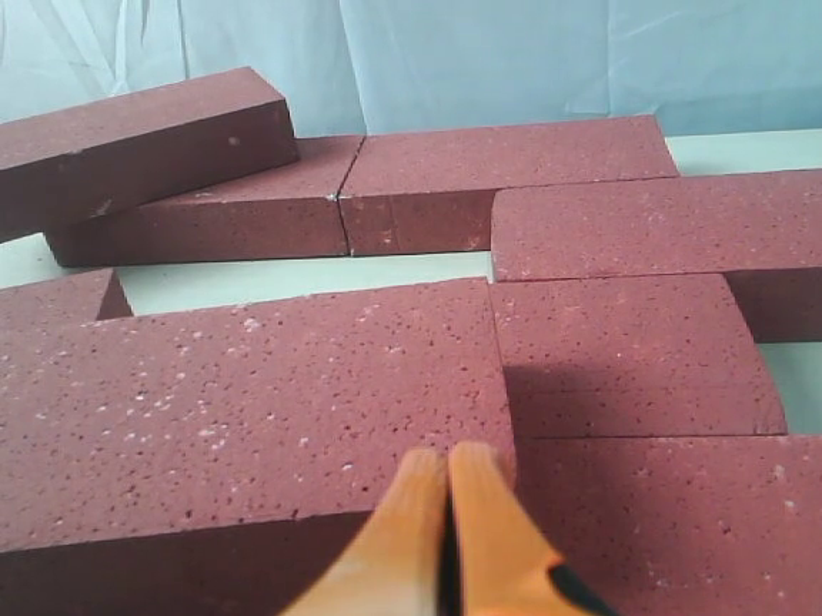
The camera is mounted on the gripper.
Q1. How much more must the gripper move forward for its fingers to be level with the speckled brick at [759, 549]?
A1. The speckled brick at [759, 549]: 0.097 meters.

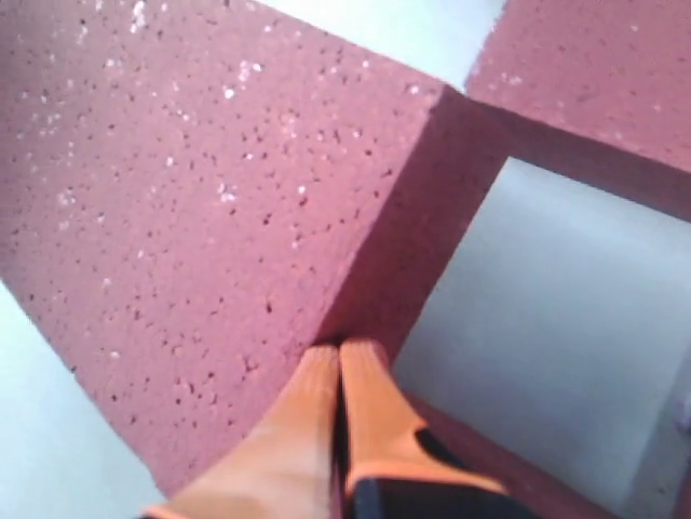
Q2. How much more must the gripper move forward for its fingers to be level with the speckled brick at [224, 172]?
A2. The speckled brick at [224, 172]: 0.023 meters.

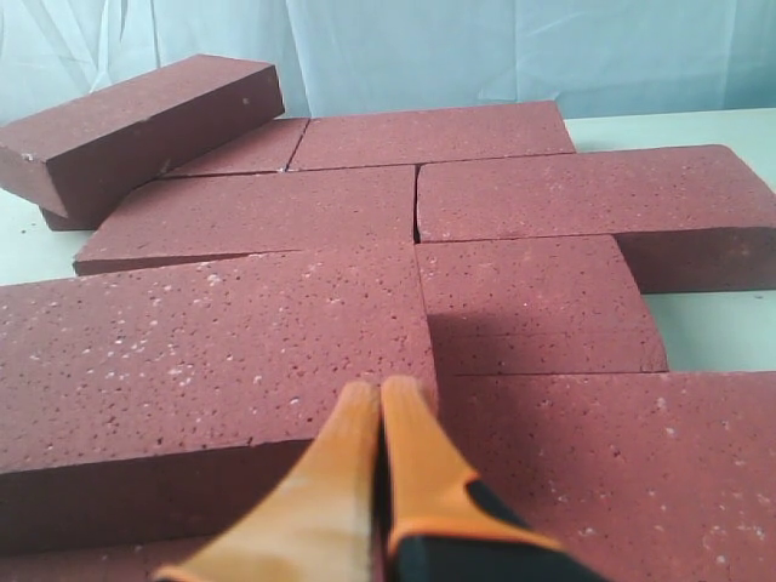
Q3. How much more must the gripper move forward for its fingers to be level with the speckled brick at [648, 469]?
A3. The speckled brick at [648, 469]: 0.097 meters.

